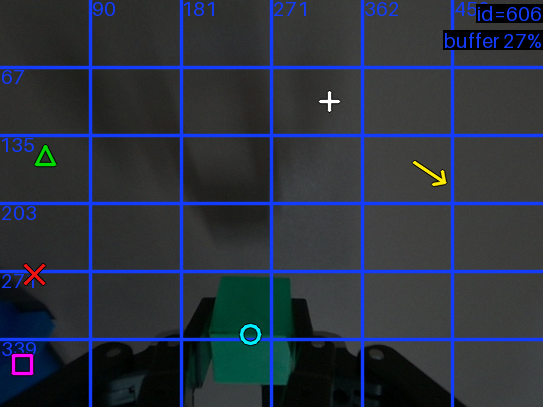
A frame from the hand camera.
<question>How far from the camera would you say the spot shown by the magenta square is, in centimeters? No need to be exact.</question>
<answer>about 19 centimeters</answer>
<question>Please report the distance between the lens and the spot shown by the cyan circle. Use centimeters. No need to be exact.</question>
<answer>about 13 centimeters</answer>
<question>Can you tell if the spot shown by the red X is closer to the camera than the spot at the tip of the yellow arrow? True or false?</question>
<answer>false</answer>
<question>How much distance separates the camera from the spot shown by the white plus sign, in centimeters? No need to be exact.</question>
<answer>about 15 centimeters</answer>
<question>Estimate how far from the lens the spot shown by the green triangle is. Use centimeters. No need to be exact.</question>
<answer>about 16 centimeters</answer>
